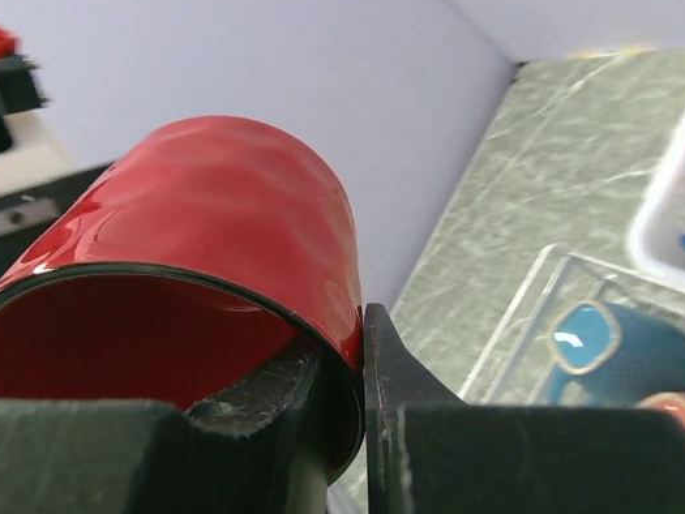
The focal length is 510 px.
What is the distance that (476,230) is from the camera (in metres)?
0.734

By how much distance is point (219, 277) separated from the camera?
96mm

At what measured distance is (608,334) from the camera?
1.107 feet

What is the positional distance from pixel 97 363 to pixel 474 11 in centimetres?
78.7

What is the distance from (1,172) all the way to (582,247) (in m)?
0.540

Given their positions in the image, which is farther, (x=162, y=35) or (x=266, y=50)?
(x=266, y=50)

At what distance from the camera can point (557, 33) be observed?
2.245ft

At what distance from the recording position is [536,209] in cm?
65.0

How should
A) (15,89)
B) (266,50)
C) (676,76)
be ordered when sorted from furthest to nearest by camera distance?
(266,50)
(676,76)
(15,89)

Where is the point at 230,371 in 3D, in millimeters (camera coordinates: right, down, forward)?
(-35, 35, 161)

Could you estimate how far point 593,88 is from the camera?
648 millimetres

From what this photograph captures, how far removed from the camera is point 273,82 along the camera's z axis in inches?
28.19

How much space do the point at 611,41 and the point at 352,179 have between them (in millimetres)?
398

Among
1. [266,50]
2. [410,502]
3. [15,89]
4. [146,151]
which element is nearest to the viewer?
[410,502]

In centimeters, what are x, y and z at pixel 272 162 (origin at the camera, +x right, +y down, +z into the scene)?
(-1.8, -2.4, 13.3)

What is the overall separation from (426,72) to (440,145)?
118 millimetres

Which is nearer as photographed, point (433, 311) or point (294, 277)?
point (294, 277)

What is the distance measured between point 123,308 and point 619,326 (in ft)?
1.027

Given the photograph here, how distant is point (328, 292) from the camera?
11.2 centimetres

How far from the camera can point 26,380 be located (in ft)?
0.418

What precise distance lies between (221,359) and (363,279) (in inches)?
27.20

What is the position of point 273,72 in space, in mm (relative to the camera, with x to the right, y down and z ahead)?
(-96, -256, 712)
